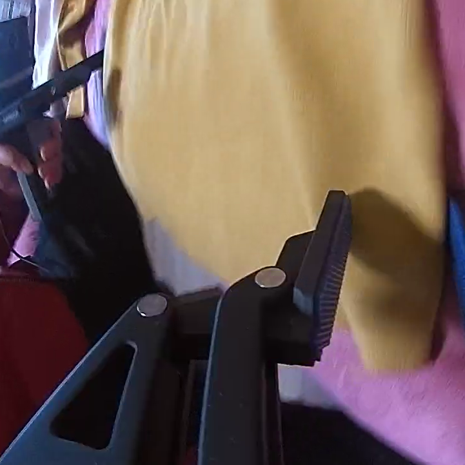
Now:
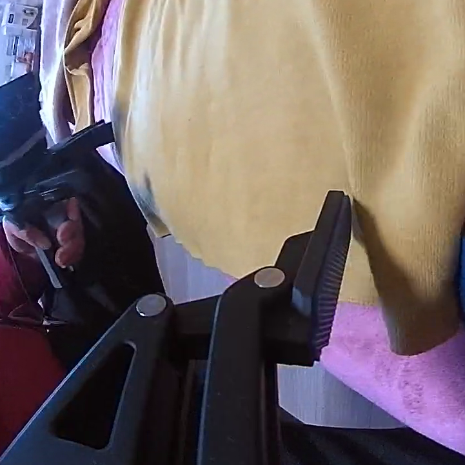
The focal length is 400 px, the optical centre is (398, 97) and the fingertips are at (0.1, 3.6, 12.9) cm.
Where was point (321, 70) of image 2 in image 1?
[286, 113]
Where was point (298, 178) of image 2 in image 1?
[263, 204]
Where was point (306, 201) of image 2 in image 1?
[264, 220]
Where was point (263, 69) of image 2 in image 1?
[237, 99]
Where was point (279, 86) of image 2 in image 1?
[250, 118]
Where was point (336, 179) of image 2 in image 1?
[294, 212]
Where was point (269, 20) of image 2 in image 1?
[243, 55]
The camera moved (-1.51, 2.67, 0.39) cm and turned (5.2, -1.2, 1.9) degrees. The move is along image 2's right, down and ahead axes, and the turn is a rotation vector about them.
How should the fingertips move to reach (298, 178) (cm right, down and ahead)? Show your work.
Same point in image 1: (263, 204)
Lens distortion: too large to triangulate
Estimated depth ~ 14.7 cm
Right of the camera ~ -3.8 cm
Down from the camera ~ 3.1 cm
From the fingertips = (right, down, depth) - fingertips = (-3.8, 3.1, 14.7) - (0.1, 3.6, 12.9) = (-3.9, -0.5, 1.8) cm
Would the fingertips close on that exact spot? no
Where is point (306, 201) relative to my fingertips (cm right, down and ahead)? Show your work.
Same point in image 1: (264, 220)
Lens distortion: too large to triangulate
Estimated depth ~ 14.4 cm
Right of the camera ~ -3.5 cm
Down from the camera ~ 3.9 cm
From the fingertips = (right, down, depth) - fingertips = (-3.5, 3.9, 14.4) - (0.1, 3.6, 12.9) = (-3.6, 0.3, 1.5) cm
Would the fingertips close on that exact spot? maybe
